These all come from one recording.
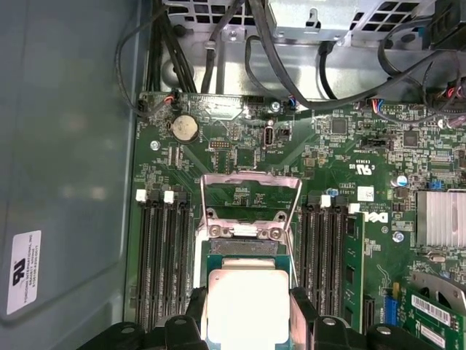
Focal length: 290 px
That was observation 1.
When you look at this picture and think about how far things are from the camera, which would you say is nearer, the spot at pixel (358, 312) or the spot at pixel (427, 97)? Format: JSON {"result": "spot at pixel (358, 312)"}
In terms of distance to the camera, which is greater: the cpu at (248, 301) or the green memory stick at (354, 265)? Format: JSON {"result": "green memory stick"}
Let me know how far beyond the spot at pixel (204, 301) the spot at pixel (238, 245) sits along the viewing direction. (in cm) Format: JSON {"result_cm": 2.9}
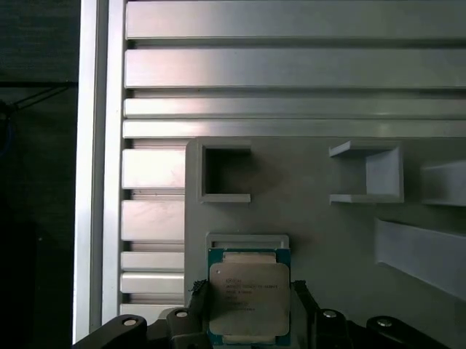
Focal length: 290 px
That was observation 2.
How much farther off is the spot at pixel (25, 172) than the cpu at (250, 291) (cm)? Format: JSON {"result_cm": 92.3}
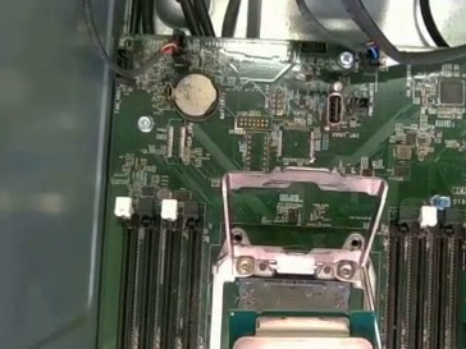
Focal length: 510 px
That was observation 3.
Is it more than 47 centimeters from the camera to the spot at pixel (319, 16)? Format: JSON {"result": false}
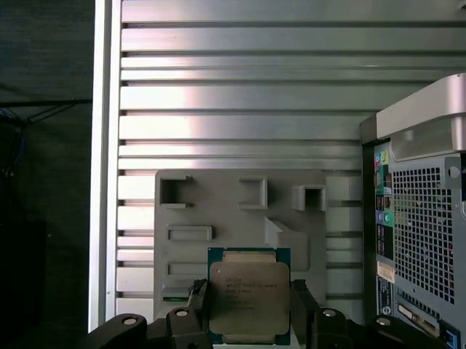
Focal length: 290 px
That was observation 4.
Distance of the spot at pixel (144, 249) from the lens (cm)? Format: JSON {"result_cm": 37.5}
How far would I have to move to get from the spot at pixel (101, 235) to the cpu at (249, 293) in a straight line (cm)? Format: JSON {"result_cm": 29.0}
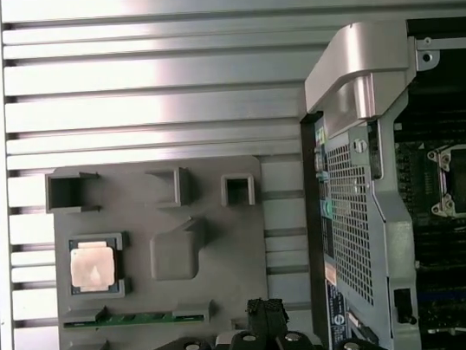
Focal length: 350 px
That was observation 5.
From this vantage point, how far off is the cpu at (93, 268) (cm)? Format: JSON {"result_cm": 34.4}
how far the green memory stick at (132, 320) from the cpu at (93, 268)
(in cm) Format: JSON {"result_cm": 6.5}
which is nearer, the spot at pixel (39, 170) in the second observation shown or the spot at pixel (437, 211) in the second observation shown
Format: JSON {"result": "spot at pixel (437, 211) in the second observation shown"}
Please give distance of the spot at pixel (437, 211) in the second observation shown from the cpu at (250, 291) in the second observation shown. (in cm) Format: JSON {"result_cm": 16.0}
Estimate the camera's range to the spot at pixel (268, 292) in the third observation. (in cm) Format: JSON {"result_cm": 23.3}
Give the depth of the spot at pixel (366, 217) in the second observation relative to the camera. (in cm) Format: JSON {"result_cm": 21.3}
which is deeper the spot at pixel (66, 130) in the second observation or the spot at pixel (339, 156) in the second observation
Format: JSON {"result": "spot at pixel (66, 130) in the second observation"}
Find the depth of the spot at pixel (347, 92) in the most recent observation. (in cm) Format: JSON {"result_cm": 22.7}
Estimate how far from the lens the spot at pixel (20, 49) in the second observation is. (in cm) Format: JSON {"result_cm": 111.0}
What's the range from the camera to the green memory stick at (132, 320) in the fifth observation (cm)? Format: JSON {"result_cm": 34.2}
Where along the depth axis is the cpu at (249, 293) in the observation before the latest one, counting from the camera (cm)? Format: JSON {"result_cm": 15.2}
